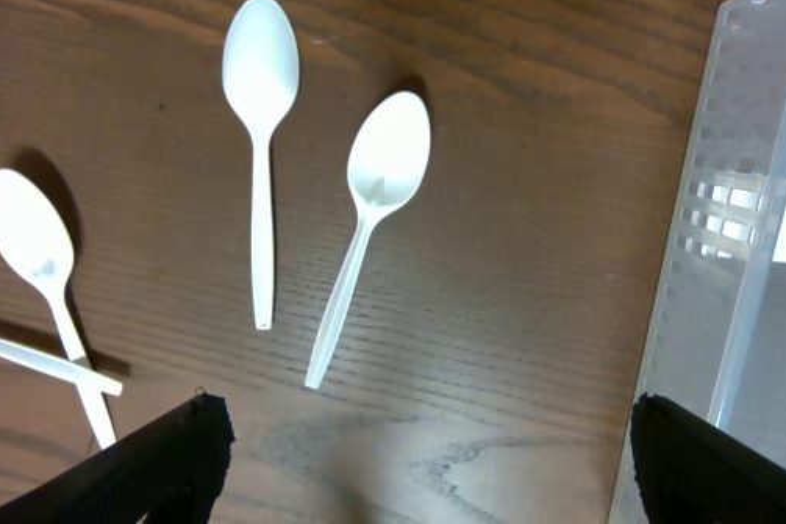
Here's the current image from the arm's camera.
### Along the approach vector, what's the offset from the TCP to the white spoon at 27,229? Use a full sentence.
Counting only the direction the gripper points, the white spoon at 27,229 is ahead of the jaw tips by 0.160 m.

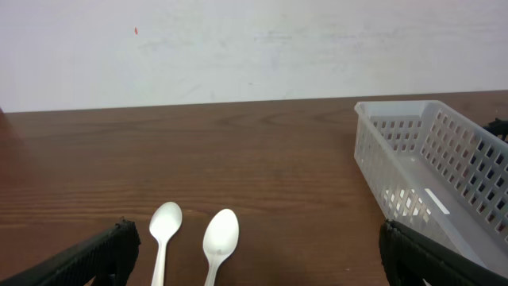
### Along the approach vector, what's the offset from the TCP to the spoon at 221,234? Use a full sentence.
Counting only the direction the gripper points, the spoon at 221,234 is ahead of the jaw tips by 0.139 m.

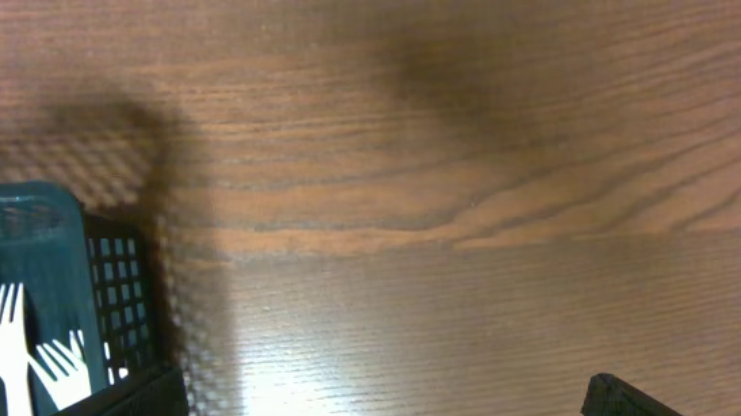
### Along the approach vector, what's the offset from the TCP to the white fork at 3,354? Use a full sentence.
Counting only the direction the gripper points, the white fork at 3,354 is ahead of the jaw tips by 0.132 m.

